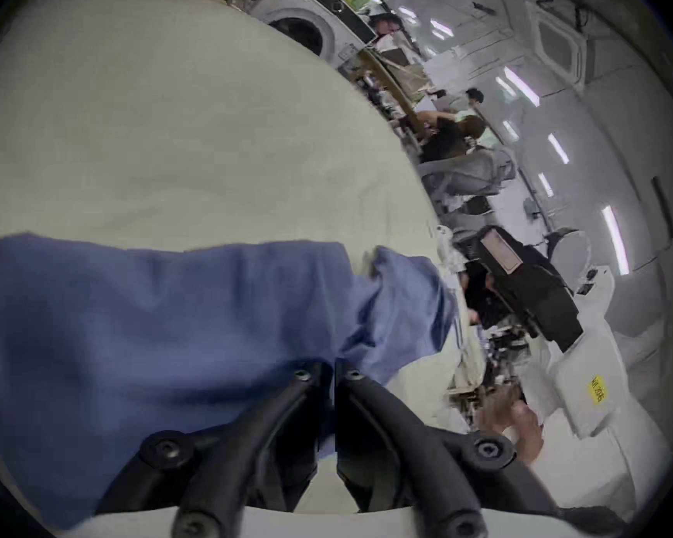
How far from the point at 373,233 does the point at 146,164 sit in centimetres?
26.3

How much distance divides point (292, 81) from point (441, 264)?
0.597m

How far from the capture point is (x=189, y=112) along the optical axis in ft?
0.371

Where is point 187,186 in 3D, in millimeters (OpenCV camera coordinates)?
(-88, -49, 105)

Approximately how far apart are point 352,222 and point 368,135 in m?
0.400

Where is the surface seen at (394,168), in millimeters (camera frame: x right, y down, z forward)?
(172, -291, 585)

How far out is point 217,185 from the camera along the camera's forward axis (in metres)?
0.124

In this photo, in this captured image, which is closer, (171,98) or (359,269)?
(171,98)

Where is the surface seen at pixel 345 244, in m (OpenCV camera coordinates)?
(0.010, -0.025, 0.227)

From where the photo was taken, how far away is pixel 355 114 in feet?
1.666

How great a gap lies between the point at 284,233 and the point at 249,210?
0.032 metres

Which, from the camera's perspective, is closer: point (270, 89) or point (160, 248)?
point (160, 248)

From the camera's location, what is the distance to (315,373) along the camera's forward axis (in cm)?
9.2

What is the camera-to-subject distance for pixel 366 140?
459 mm

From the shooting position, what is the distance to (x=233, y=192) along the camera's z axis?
13.2 cm

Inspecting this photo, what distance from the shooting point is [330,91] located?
1.386ft

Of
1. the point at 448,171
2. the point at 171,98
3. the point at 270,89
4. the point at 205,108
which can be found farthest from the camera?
the point at 448,171

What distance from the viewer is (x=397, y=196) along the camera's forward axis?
1.574 feet

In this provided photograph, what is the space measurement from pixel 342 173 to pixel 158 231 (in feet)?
0.799

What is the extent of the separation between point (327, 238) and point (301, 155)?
99 mm

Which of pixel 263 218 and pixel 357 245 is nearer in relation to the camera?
pixel 263 218

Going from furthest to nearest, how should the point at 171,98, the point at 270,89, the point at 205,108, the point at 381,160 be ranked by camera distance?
the point at 381,160
the point at 270,89
the point at 205,108
the point at 171,98

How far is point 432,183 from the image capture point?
4.055 ft
